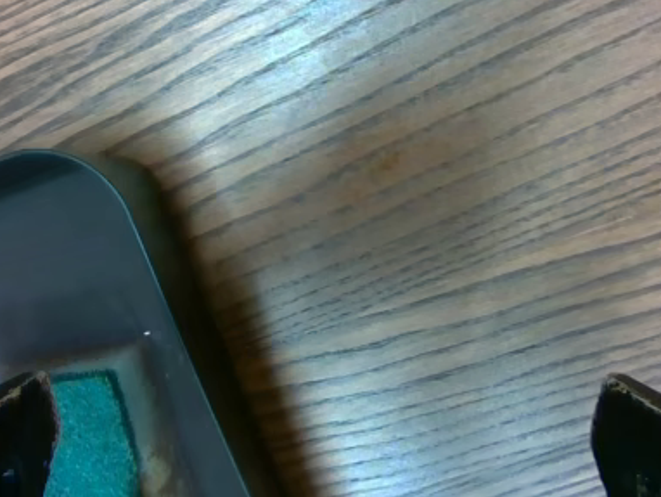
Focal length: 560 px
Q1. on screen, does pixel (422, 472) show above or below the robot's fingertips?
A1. Below

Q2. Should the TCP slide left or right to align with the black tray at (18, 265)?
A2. Left

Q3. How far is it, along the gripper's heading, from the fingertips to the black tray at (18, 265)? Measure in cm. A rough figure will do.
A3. Approximately 10 centimetres

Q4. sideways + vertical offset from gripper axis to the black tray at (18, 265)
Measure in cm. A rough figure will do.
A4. Left by 11 centimetres, down by 3 centimetres

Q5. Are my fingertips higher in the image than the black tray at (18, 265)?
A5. No

